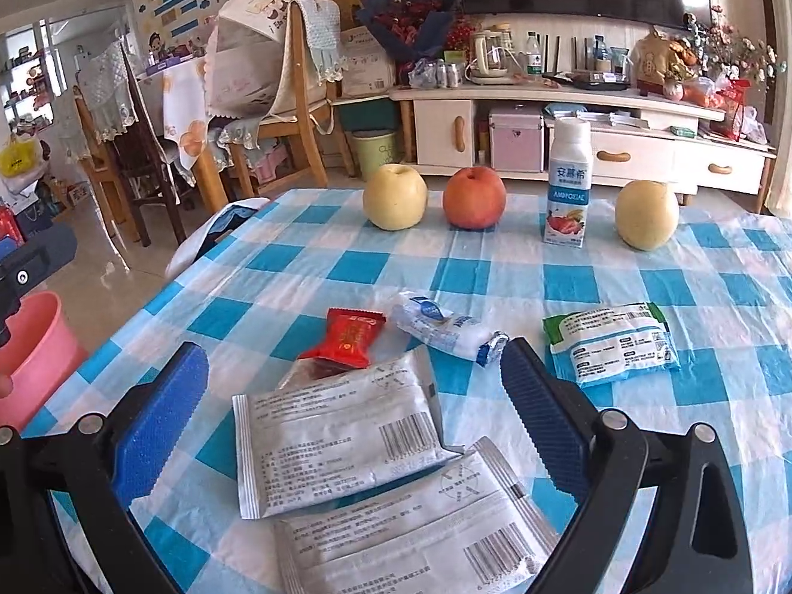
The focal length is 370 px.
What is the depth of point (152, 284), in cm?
134.8
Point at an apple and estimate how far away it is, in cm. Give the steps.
Pixel: (396, 190)
Edge pixels: (395, 164), (395, 230)
Size in pixels = 230 - 164 = 66 px
True size: about 8.0 cm
Distance from the camera = focal length * true size / size in pixels = 370 * 8.0 / 66 = 44.8 cm
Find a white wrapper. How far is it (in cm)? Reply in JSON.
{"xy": [359, 430], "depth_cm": 20.8}
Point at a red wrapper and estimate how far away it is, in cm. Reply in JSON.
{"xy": [353, 331], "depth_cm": 28.1}
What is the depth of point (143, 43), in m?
2.241
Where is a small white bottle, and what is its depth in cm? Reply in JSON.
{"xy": [572, 155], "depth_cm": 31.7}
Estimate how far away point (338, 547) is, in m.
0.144
